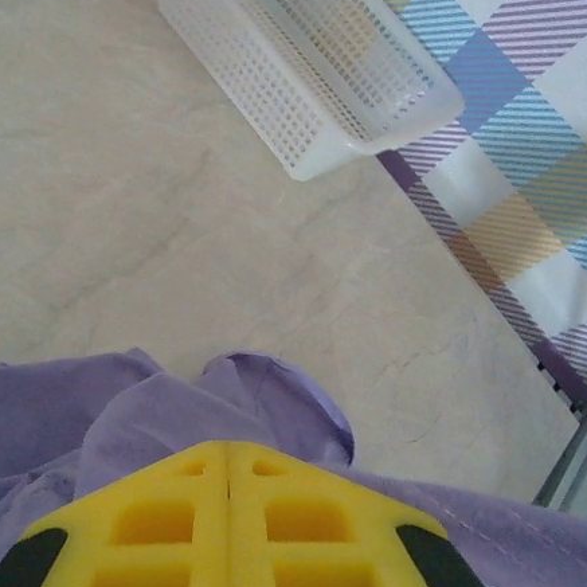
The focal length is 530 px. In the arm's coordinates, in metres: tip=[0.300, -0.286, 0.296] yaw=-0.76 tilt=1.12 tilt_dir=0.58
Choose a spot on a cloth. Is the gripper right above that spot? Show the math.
Cloth: pixel (42, 434)
Going straight down, the gripper lands at: (15, 585)
Offset right in the picture ~ -0.005 m, ignoring height (the point only appears right of the landing spot because of the viewpoint)
Offset up in the picture ~ 0.075 m
Picture right, in the arm's axes = (cos(yaw), sin(yaw)) = (cos(-0.76), sin(-0.76)) = (0.725, -0.689)
Picture up, in the arm's axes = (-sin(yaw), cos(yaw)) = (0.689, 0.725)
Move = offset right * picture right + offset up * picture up = -0.005 * (0.725, -0.689) + 0.075 * (0.689, 0.725) = (0.048, 0.058) m
Goal = tip + move = (0.300, -0.286) + (0.048, 0.058) = (0.348, -0.228) m
Distance to move = sqrt(0.048**2 + 0.058**2) = 0.075 m
Lined up (within 0.02 m)? 0.075 >= 0.02, so no
